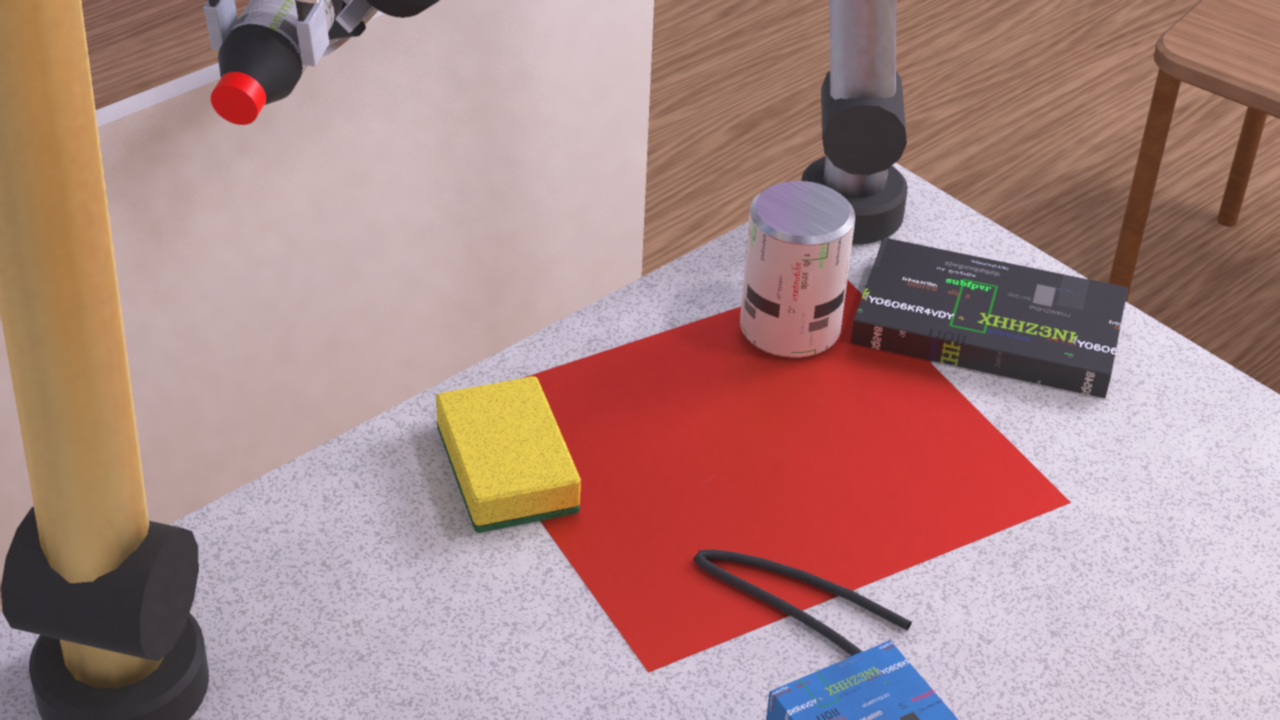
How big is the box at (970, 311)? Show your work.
Real size ≈ 18.6 cm
Edge pixels: (865, 288), (1117, 343)
Size in the image = √((1117 - 865)² + (343 - 288)²) = 258 px
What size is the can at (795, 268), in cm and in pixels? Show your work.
Real size ≈ 12.6 cm
Edge pixels: (784, 356), (806, 182)
Size in the image = √((806 - 784)² + (356 - 182)²) = 175 px
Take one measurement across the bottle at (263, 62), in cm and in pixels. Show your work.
Real size ≈ 4.9 cm
Edge pixels: (226, 39), (296, 83)
Size in the image = √((296 - 226)² + (83 - 39)²) = 83 px
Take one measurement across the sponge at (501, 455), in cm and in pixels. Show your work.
Real size ≈ 7.6 cm
Edge pixels: (454, 472), (560, 434)
Size in the image = √((560 - 454)² + (472 - 434)²) = 113 px
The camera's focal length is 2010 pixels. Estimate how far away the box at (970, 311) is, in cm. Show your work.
Distance from the camera = focal length · real size / size in the image = 2010 · 18.6 / 258 = 144.9 cm
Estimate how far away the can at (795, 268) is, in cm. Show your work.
Distance from the camera = focal length · real size / size in the image = 2010 · 12.6 / 175 = 144.7 cm
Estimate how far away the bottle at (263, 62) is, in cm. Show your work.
Distance from the camera = focal length · real size / size in the image = 2010 · 4.9 / 83 = 118.7 cm
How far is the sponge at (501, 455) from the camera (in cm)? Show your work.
Distance from the camera = focal length · real size / size in the image = 2010 · 7.6 / 113 = 135.2 cm
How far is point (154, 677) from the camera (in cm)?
116.1
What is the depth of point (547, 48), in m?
1.760
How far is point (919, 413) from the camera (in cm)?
141.3
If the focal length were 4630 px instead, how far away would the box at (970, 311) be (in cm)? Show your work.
Distance from the camera = focal length · real size / size in the image = 4630 · 18.6 / 258 = 333.8 cm
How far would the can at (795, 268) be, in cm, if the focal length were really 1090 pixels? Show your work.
Distance from the camera = focal length · real size / size in the image = 1090 · 12.6 / 175 = 78.5 cm
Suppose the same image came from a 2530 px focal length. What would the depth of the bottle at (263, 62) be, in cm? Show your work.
Distance from the camera = focal length · real size / size in the image = 2530 · 4.9 / 83 = 149.4 cm
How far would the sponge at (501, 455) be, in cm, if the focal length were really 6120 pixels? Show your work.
Distance from the camera = focal length · real size / size in the image = 6120 · 7.6 / 113 = 411.6 cm
